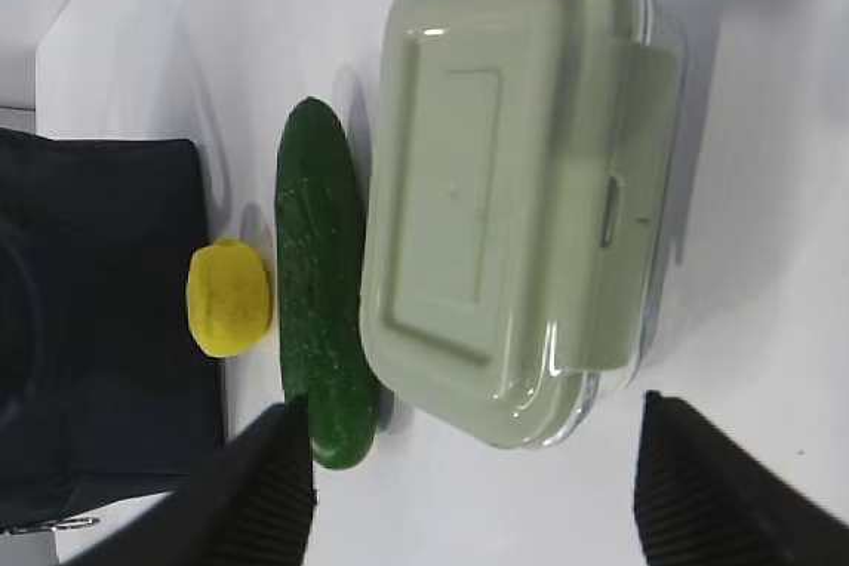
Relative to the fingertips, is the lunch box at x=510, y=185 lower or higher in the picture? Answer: higher
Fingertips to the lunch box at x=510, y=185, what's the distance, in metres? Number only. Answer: 0.094
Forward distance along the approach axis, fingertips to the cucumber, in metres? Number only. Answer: 0.197
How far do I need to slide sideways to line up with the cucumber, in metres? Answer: left by 0.062
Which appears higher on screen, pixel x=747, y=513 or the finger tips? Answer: the finger tips
